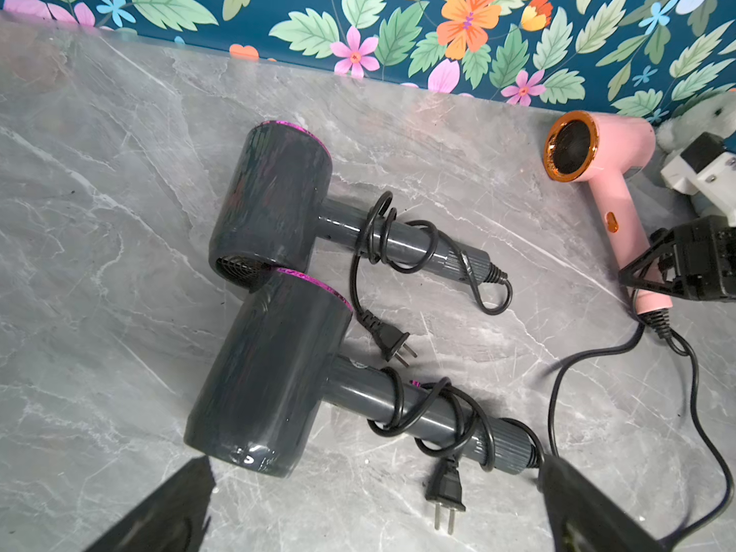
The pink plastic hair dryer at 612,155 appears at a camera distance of 37.8 cm.
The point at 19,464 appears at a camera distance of 21.8 cm.
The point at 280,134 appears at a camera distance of 27.0 cm.
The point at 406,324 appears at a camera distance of 31.0 cm.
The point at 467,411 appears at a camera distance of 24.9 cm.
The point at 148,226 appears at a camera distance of 29.5 cm.
